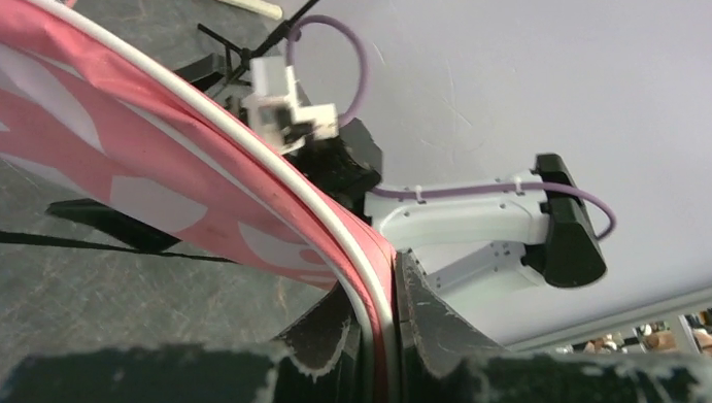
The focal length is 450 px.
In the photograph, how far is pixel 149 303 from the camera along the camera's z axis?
0.502 metres

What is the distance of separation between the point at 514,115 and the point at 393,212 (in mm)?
440

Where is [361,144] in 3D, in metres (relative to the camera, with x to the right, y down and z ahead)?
(0.005, -0.050, 0.395)

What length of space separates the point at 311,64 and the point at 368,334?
90.8cm

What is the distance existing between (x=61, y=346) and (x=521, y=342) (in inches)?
30.14

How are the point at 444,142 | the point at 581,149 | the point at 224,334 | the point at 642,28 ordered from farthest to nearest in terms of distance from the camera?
the point at 444,142 → the point at 581,149 → the point at 642,28 → the point at 224,334

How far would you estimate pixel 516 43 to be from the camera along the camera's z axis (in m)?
0.738

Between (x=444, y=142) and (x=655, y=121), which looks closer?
(x=655, y=121)

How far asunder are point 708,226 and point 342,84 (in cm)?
69.8

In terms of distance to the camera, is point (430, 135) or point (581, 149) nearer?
point (581, 149)

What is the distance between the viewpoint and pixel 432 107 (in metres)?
0.839

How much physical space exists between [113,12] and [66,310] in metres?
0.418

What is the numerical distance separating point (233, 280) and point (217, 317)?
0.056 meters

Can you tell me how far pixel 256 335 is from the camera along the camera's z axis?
0.586 meters

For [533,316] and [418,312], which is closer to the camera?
[418,312]

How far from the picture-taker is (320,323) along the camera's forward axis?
8.6 centimetres

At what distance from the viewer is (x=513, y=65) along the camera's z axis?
29.50 inches

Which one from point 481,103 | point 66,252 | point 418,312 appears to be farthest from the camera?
point 481,103

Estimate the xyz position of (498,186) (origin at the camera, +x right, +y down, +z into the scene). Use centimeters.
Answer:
(14.1, -1.5, 43.0)

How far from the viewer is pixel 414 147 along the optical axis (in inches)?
34.55

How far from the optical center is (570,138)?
2.416 ft

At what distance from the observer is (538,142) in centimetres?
76.4

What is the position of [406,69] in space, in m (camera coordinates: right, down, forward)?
(0.097, -0.251, 0.842)
